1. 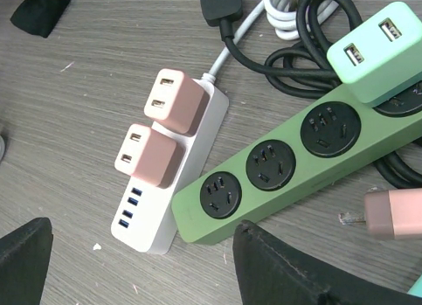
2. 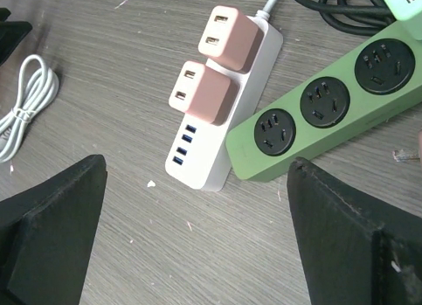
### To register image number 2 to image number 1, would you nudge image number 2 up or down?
Down

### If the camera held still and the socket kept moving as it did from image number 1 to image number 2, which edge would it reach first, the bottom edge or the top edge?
The top edge

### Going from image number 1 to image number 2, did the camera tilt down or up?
Down

